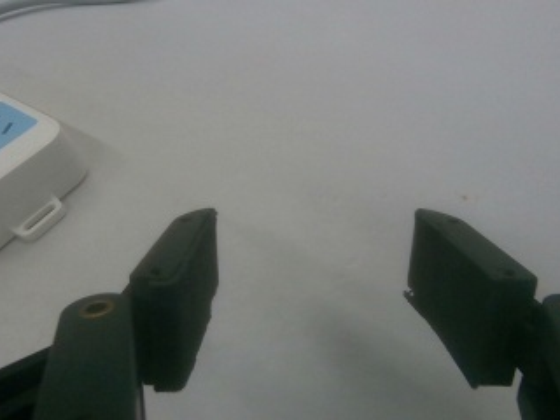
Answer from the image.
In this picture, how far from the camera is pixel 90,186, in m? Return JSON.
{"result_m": 0.184}

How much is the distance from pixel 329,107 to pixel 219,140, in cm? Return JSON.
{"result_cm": 6.2}

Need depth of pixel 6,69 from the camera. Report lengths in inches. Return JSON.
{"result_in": 10.1}

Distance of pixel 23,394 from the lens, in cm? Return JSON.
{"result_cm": 6.2}

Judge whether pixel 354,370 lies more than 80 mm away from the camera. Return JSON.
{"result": true}

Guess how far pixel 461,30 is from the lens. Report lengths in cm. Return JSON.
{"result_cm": 24.5}

